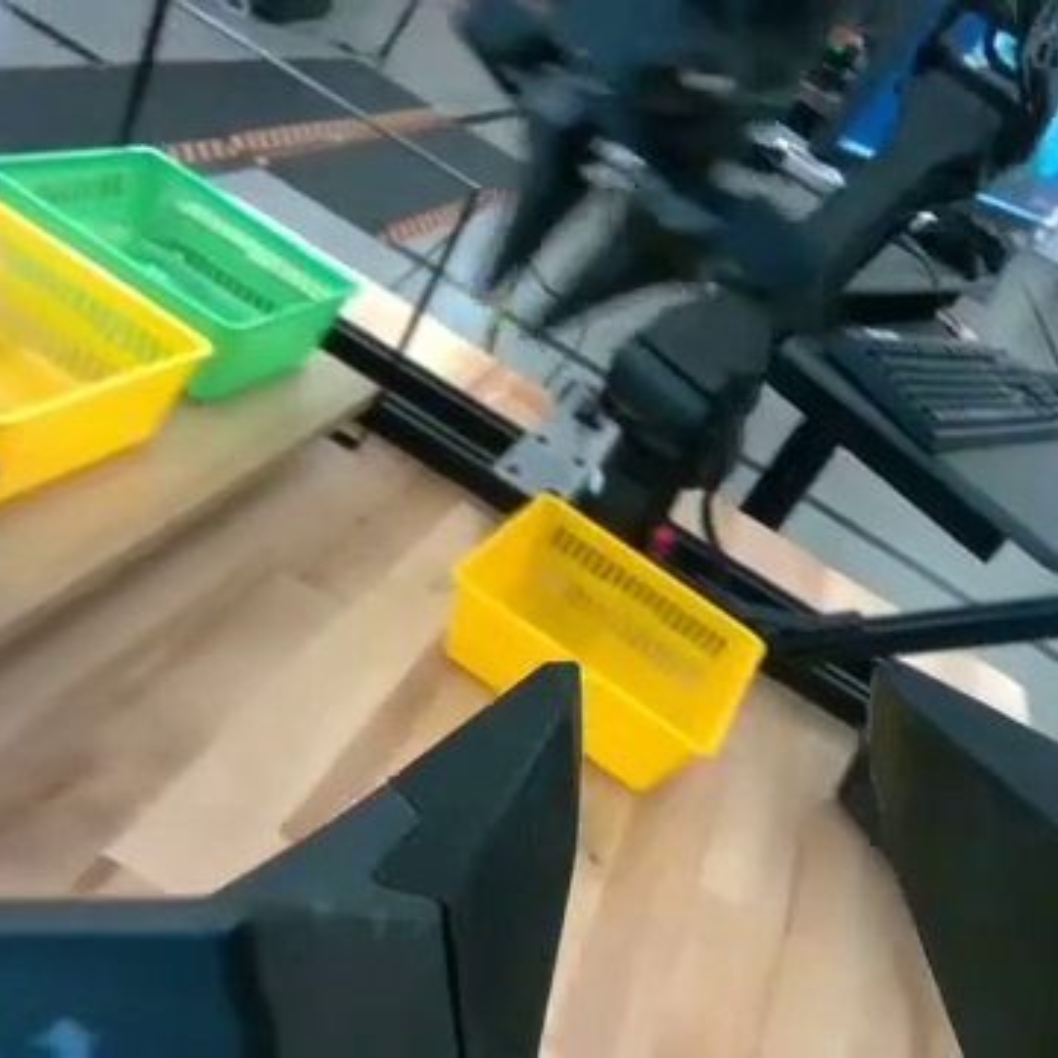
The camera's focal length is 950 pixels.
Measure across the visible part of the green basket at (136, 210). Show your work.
Actual span ~ 15.0 cm
Edges: (89, 151), (297, 362)
Span in the image = sqrt((297 - 89)**2 + (362 - 151)**2) = 296 px
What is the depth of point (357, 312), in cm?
71.4
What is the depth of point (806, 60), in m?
0.384
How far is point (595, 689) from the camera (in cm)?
45.7
